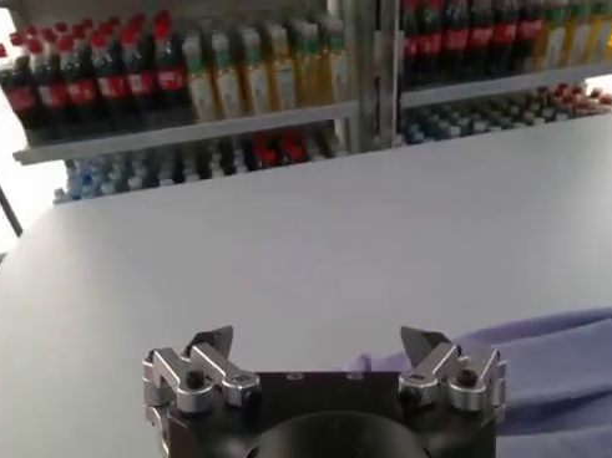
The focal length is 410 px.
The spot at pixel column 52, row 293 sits 40.5 centimeters from the camera.
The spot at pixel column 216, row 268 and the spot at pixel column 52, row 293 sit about 16.7 centimeters from each other.
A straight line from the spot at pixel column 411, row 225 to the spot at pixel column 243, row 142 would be 92.4 centimeters long.
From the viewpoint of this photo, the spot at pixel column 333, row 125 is 141.2 centimeters away.
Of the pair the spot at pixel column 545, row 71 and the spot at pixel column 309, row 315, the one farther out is the spot at pixel column 545, row 71.
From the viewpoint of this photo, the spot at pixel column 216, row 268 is 42.2 centimeters away.
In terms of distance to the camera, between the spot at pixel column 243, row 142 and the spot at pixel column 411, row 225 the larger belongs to the spot at pixel column 243, row 142.
